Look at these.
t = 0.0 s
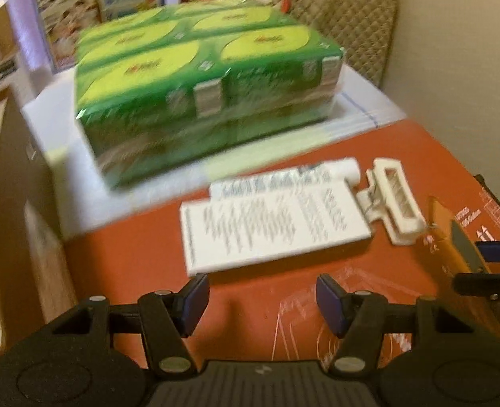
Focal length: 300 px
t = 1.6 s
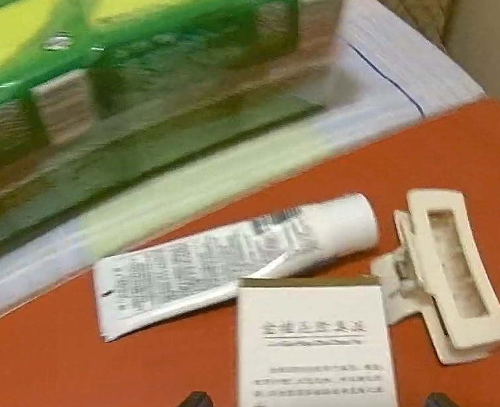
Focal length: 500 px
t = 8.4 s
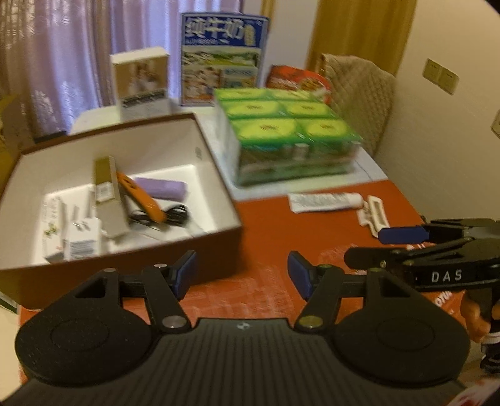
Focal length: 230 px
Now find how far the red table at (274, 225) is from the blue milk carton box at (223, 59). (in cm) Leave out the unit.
45.8
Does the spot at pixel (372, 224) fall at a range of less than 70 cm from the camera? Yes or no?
Yes.
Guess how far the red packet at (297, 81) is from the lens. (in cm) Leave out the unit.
64.6
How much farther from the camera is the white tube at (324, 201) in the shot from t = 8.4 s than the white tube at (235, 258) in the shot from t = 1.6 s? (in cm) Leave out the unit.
18.2
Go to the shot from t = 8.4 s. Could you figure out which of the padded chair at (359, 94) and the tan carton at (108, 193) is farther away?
padded chair
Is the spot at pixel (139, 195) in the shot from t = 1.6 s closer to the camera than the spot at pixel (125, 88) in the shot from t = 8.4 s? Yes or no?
Yes.
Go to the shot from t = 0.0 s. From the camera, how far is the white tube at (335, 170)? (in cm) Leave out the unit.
26.5
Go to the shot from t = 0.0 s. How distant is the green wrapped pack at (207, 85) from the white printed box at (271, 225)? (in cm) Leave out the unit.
12.7
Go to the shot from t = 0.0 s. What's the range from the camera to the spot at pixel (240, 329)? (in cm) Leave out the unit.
20.5
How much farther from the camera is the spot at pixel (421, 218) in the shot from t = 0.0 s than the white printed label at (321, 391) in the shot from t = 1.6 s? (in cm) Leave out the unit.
9.5
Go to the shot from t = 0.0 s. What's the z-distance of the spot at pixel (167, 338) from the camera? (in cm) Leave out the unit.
7.2
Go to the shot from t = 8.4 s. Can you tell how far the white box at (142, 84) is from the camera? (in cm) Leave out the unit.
45.9
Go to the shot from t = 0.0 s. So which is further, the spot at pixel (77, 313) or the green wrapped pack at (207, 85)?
green wrapped pack at (207, 85)
